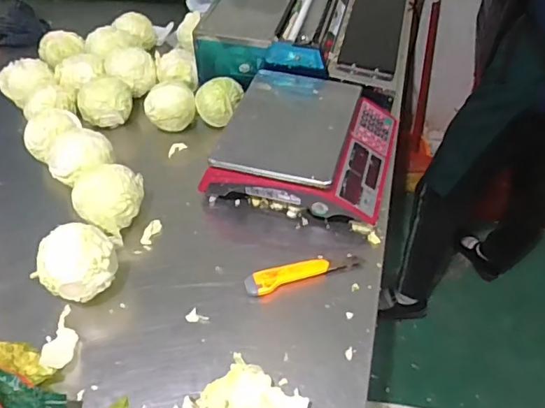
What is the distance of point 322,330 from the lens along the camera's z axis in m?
0.78

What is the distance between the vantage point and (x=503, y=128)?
1322 millimetres

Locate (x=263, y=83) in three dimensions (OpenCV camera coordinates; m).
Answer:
(-0.019, -0.257, 1.071)

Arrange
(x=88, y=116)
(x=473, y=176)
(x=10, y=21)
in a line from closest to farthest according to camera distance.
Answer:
(x=88, y=116) < (x=10, y=21) < (x=473, y=176)

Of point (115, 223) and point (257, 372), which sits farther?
point (115, 223)

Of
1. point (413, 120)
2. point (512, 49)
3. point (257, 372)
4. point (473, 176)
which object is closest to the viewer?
point (257, 372)

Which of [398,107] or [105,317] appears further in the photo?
[398,107]

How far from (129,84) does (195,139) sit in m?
0.20

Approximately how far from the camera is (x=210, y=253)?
0.88 metres

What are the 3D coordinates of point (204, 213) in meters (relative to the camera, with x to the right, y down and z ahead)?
(-0.127, 0.018, 0.942)

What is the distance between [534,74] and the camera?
1184 millimetres

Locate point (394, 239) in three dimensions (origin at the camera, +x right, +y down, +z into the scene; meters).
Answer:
(0.437, 0.127, 1.809)

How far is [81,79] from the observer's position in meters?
1.12

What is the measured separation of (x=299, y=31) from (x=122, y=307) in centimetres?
66.5

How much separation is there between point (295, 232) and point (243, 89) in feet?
1.18

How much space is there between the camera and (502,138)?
1381 mm

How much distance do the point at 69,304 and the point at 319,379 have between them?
411 mm

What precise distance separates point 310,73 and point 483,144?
545 millimetres

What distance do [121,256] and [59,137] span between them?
0.26m

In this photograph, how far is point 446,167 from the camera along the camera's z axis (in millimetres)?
1400

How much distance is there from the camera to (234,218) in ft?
3.07

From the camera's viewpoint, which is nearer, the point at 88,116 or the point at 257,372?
the point at 257,372

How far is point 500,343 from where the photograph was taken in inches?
63.12
